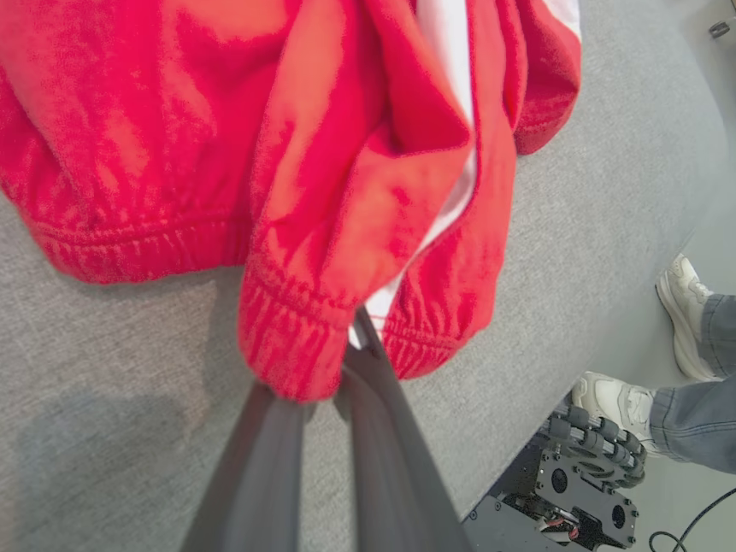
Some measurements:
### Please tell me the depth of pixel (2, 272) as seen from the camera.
Approximately 9.2 cm

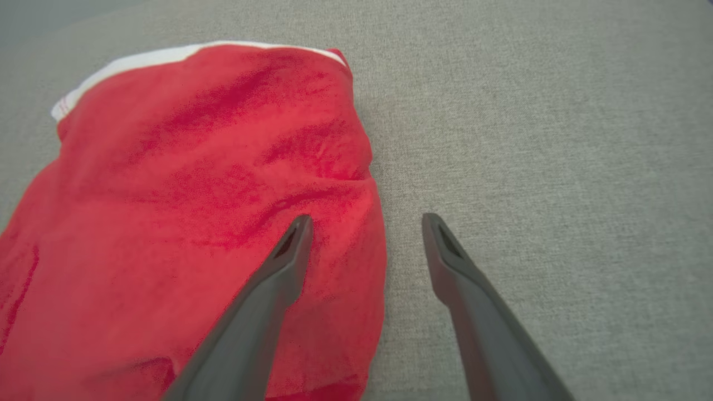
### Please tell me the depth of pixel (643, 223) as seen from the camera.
Approximately 12.5 cm

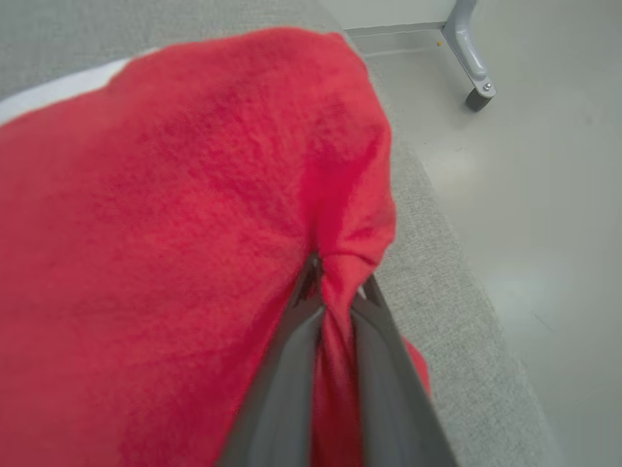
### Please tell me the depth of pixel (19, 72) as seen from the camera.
Approximately 16.7 cm

